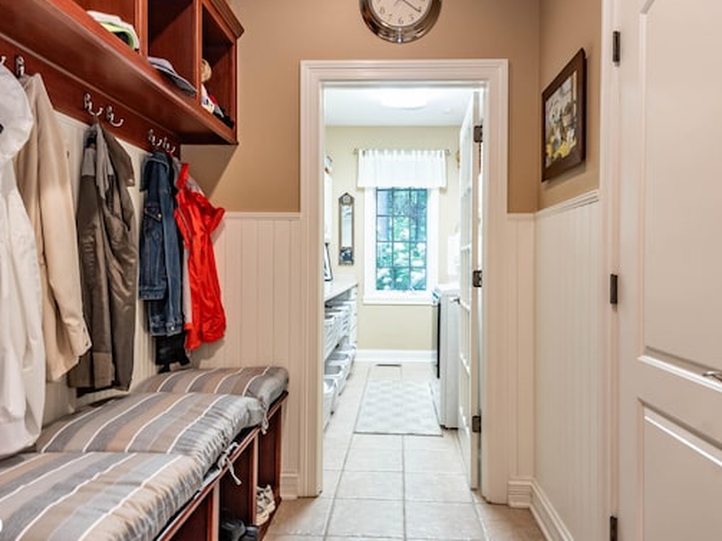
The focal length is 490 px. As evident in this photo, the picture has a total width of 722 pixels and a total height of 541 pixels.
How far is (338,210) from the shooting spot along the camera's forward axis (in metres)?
5.46

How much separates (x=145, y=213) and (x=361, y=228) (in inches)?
143

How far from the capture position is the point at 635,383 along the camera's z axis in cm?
132

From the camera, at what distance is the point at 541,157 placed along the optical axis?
217 centimetres

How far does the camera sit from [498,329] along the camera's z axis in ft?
7.41

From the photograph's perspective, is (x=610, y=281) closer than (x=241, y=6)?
Yes

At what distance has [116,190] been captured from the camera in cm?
169

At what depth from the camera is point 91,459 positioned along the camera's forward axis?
49.0 inches

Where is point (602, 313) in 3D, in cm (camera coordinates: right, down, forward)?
(76, 13, 149)

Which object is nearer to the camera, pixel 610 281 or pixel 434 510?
pixel 610 281

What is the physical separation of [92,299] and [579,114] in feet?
5.71

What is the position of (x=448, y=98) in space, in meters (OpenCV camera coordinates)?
(0.80, -1.56, 4.35)

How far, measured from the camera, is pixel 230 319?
93.2 inches

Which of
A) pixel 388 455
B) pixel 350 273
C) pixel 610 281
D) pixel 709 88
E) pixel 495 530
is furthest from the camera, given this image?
pixel 350 273

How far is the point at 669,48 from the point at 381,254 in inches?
177

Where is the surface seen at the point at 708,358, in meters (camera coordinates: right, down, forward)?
(0.73, 0.18, 1.00)

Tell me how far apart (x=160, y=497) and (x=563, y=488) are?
4.86 ft

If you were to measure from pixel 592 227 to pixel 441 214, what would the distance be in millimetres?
3911

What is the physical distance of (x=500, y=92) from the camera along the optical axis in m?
2.23

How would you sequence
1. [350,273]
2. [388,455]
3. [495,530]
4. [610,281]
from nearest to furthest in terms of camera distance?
[610,281] → [495,530] → [388,455] → [350,273]

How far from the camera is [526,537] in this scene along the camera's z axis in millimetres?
2013

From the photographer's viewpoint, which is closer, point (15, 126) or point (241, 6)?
point (15, 126)

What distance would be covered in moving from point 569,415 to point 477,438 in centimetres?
71
